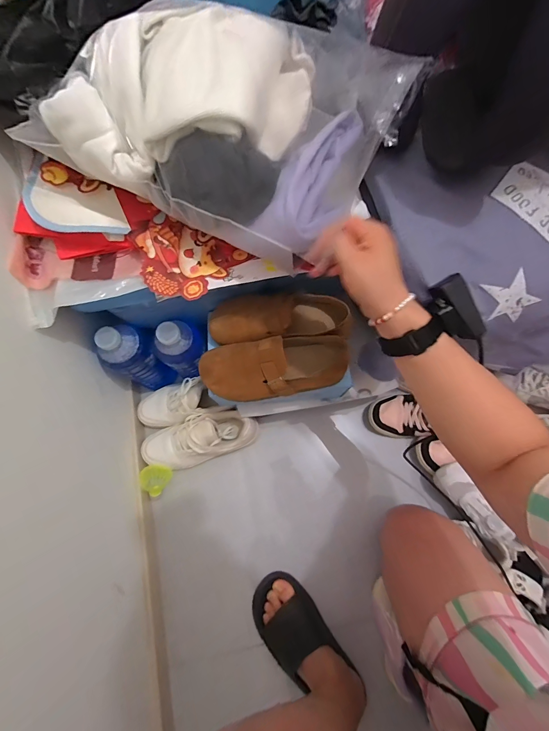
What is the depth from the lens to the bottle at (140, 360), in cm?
68.0
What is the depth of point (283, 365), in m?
0.492
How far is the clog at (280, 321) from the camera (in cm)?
56.4
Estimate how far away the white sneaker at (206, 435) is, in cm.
71.2
